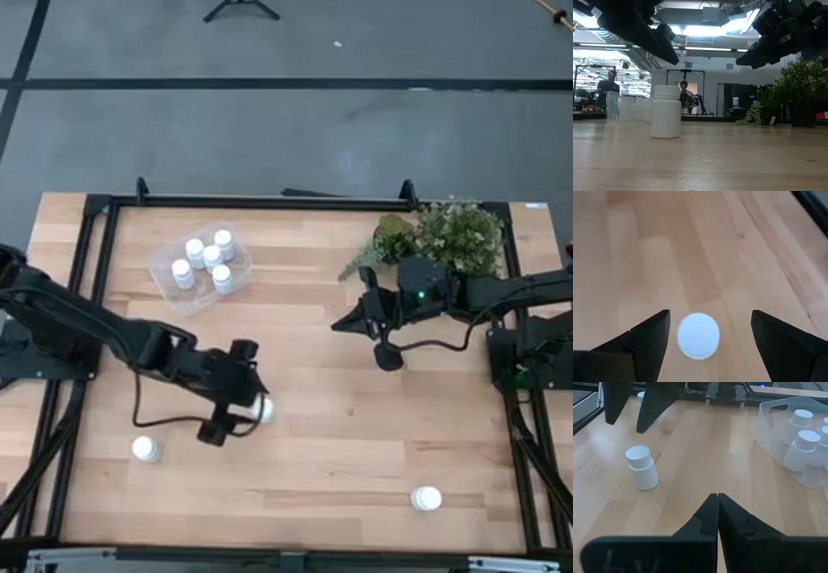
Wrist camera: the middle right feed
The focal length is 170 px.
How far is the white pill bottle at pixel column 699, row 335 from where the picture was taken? 14.7 centimeters.
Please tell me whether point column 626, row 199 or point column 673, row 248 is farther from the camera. Point column 626, row 199.
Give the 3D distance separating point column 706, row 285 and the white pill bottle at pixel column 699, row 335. 10.6 centimeters.
